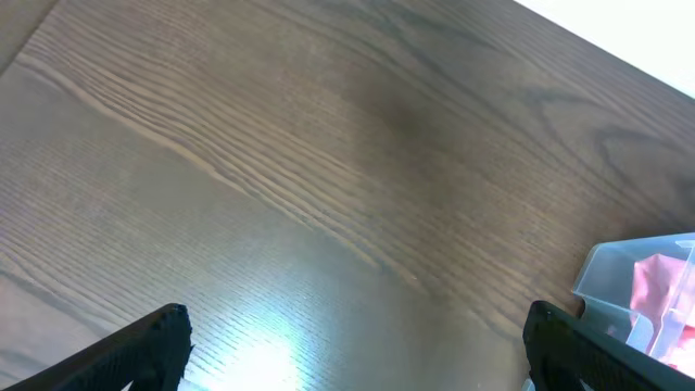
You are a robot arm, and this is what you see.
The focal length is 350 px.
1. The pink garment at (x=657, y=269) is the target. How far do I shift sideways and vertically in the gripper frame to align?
28.9 centimetres right, then 13.3 centimetres down
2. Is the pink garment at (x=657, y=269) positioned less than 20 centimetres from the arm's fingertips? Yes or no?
No
